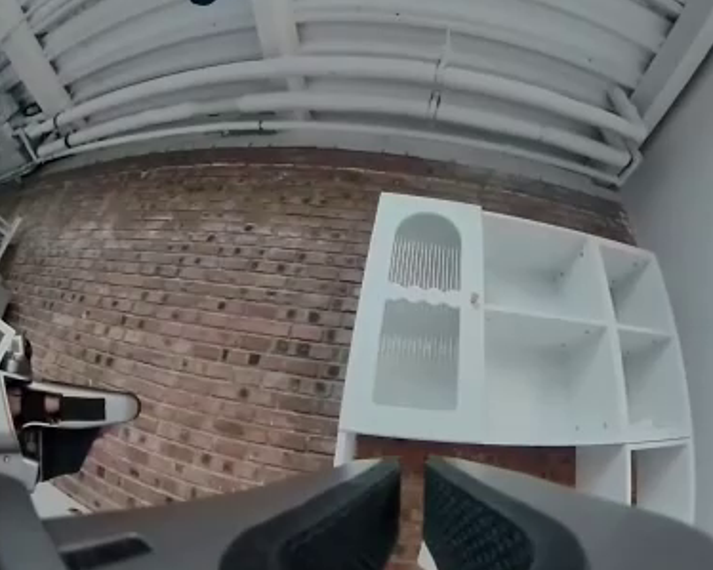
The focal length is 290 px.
Compute the depth of point 469,300 in camera coordinates. Report lengths in m. -> 0.661
Depth to point 347,187, please. Report lengths in m. -> 1.350
is point 195,304 nearer to camera compared to point 450,260
(yes/no) -> No.
Which sits in front relative to the camera, point 530,231 or point 250,157? -> point 530,231
